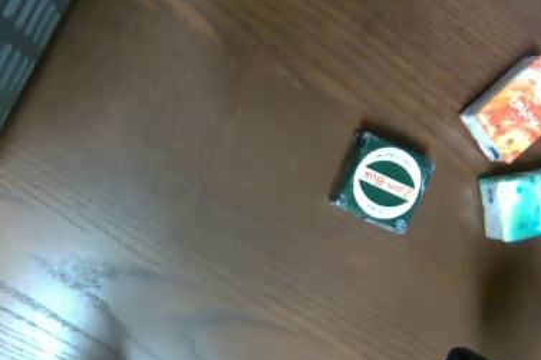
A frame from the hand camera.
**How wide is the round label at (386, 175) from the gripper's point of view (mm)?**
53 millimeters

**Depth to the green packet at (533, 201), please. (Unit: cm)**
36.7 centimeters

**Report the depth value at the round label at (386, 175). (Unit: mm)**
362 millimeters

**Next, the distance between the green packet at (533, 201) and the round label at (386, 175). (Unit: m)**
0.121 meters

